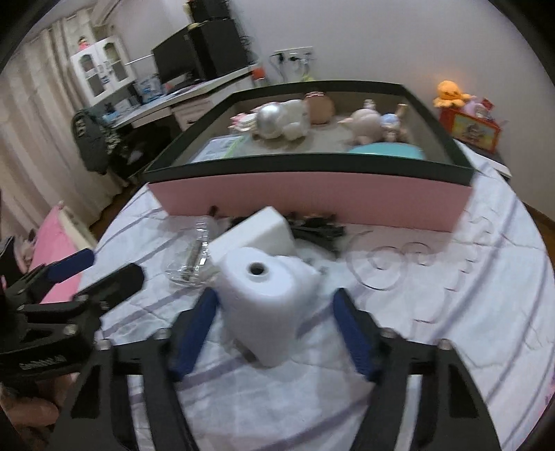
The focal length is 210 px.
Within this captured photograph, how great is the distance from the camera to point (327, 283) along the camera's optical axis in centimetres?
13.2

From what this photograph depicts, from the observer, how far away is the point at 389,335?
71mm

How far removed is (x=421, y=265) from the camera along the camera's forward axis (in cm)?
12.0

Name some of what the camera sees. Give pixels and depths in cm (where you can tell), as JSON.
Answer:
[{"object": "clear glass bottle", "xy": [194, 257]}, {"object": "black hair clip", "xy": [318, 229], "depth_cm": 14.8}, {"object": "white charger block", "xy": [256, 232], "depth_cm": 12.4}, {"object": "red box", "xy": [471, 128]}]

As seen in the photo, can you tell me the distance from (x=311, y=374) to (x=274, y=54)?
145.7 cm

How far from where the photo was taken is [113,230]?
23.0 cm

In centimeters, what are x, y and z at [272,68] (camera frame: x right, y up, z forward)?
(-0.8, 105.9, 103.3)

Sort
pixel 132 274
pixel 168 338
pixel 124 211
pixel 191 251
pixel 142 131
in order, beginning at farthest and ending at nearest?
pixel 142 131
pixel 124 211
pixel 191 251
pixel 132 274
pixel 168 338

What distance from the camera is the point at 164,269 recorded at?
0.17 meters

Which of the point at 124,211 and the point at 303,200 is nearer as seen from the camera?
the point at 303,200

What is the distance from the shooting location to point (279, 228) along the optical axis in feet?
0.41

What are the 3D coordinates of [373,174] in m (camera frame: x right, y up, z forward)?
(0.061, 0.039, 0.117)

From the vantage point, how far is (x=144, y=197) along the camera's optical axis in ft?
0.84

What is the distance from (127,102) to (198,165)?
2488mm

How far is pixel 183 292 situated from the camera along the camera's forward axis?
0.15m

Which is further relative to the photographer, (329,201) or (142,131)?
(142,131)

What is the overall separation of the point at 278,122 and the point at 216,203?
0.12 meters

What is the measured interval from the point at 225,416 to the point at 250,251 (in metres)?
0.10
